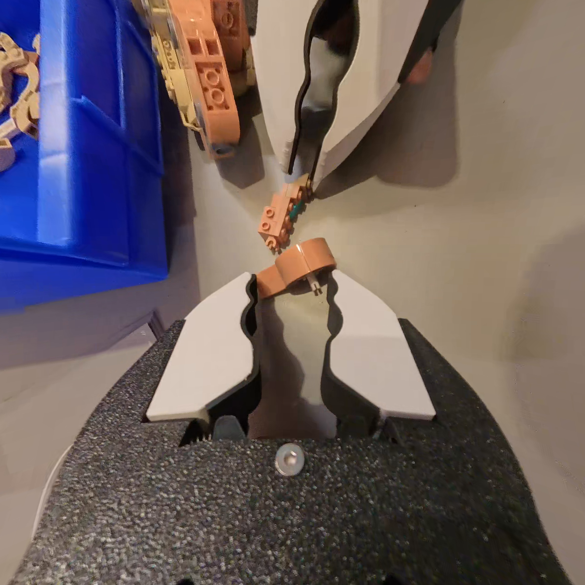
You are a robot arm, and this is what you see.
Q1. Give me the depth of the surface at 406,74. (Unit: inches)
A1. 4.1 in

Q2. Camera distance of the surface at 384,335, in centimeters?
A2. 8.5 cm

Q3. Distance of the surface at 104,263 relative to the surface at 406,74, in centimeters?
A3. 14.8 cm

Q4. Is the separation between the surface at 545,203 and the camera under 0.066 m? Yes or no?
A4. No

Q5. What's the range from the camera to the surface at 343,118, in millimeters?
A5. 116 mm

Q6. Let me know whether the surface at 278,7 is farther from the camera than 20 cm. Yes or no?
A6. No

